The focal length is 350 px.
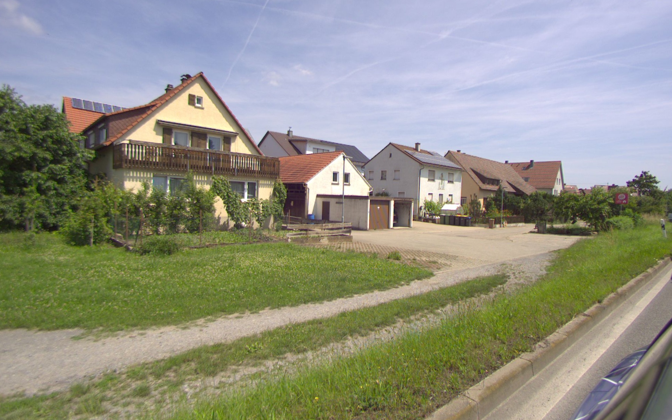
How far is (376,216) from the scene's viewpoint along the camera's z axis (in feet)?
89.1

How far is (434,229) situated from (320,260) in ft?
68.9

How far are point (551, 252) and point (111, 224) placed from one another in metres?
19.4

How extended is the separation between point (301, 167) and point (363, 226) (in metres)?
9.76

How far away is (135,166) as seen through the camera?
17.4 meters

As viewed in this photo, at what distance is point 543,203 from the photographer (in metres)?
47.2

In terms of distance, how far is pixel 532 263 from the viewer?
12.0 metres

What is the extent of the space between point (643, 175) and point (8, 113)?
8043 cm

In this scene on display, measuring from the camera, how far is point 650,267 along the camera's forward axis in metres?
7.82

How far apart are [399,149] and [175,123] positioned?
2892 cm

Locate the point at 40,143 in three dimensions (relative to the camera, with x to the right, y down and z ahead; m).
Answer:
(-14.62, -3.17, 17.10)

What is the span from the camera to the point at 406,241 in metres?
18.3

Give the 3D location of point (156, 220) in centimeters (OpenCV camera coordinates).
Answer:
(-847, 48, 1640)

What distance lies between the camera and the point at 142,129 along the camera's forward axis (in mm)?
19296

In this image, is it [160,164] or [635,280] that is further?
[160,164]

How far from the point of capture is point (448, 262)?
38.8 ft

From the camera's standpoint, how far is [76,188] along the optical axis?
55.9 ft

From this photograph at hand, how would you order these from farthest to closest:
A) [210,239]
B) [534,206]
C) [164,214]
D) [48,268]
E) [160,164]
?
[534,206] → [160,164] → [164,214] → [210,239] → [48,268]

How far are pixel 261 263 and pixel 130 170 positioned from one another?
11.7 meters

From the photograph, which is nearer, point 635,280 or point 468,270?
point 635,280

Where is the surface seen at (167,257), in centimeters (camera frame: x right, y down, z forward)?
(-516, 140, 1066)

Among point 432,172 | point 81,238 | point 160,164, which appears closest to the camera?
point 81,238

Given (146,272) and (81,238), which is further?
(81,238)
